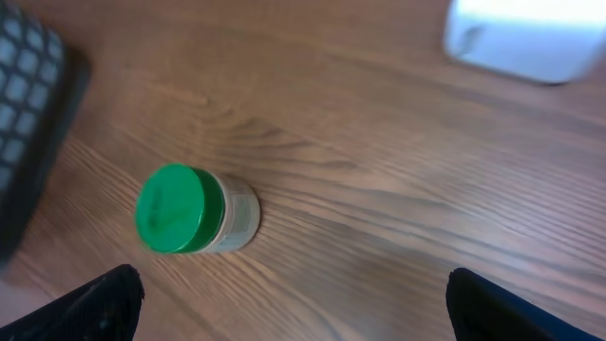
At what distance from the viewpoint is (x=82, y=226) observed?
37.1 cm

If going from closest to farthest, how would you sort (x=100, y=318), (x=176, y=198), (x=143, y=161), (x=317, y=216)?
(x=100, y=318), (x=176, y=198), (x=317, y=216), (x=143, y=161)

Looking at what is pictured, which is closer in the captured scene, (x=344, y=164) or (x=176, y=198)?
(x=176, y=198)

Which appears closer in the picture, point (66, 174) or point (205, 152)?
point (205, 152)

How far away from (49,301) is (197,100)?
30.2 centimetres

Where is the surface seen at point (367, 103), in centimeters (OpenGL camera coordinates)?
(5.6, 5.9, -27.1)

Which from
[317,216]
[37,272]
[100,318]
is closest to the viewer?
[100,318]

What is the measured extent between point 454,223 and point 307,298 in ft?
0.426

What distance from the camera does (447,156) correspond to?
0.238 meters

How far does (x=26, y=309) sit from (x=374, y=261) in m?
0.435

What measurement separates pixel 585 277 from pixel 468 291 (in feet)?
0.572

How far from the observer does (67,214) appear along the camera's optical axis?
38.6 cm

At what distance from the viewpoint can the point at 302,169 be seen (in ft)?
0.919

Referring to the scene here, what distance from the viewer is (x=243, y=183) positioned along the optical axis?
0.952 feet

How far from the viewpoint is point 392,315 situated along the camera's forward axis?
0.229 metres

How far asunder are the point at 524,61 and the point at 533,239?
12.4 cm

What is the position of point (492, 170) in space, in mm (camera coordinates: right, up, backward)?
(139, 0, -225)

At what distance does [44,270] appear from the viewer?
38.1cm

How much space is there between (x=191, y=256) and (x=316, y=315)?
13.8cm

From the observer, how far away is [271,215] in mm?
283

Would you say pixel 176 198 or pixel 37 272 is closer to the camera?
pixel 176 198

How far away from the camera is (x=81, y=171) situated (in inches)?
15.49

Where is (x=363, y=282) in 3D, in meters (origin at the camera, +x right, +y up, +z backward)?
(0.047, -0.088, -0.242)
